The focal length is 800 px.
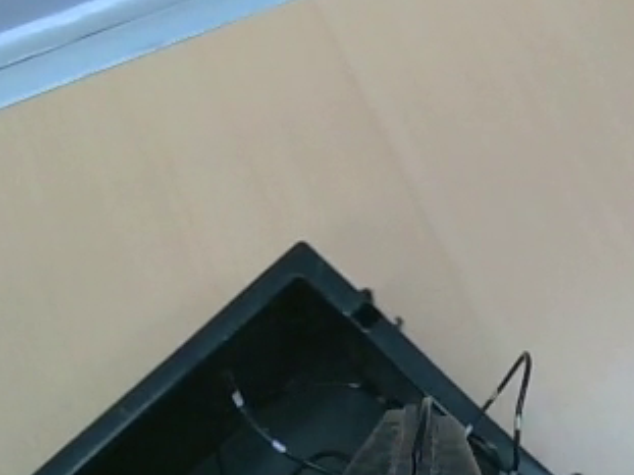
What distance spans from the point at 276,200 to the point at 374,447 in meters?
0.248

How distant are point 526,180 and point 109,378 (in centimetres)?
19.6

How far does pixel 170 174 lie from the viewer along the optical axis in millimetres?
373

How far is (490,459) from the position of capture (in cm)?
23.2

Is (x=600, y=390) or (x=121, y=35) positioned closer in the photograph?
(x=600, y=390)

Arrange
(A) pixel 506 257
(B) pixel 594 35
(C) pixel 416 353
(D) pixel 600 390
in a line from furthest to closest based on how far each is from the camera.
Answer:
(B) pixel 594 35 > (A) pixel 506 257 > (D) pixel 600 390 > (C) pixel 416 353

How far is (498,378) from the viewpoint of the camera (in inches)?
12.48

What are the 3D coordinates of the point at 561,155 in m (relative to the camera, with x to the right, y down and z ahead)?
(0.109, -0.037, 0.352)

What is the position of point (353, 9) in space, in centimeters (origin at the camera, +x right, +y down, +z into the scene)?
(1.9, -10.7, 39.6)

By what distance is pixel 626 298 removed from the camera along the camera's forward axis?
0.322 metres

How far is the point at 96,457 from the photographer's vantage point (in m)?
0.248

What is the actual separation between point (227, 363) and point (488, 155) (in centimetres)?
15.9

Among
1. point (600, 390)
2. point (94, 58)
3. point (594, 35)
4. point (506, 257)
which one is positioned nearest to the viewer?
point (600, 390)

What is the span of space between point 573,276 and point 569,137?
67mm

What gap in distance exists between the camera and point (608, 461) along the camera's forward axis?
0.297m

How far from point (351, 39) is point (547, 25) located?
93 millimetres

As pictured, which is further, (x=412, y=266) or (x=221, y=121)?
(x=221, y=121)

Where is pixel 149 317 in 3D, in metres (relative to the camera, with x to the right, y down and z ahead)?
(-0.069, 0.034, 0.348)

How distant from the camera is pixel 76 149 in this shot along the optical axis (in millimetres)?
384

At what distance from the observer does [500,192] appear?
349 mm

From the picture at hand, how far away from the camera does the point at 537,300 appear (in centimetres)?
32.8

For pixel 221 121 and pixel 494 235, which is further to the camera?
pixel 221 121

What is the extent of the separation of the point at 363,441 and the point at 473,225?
0.344ft
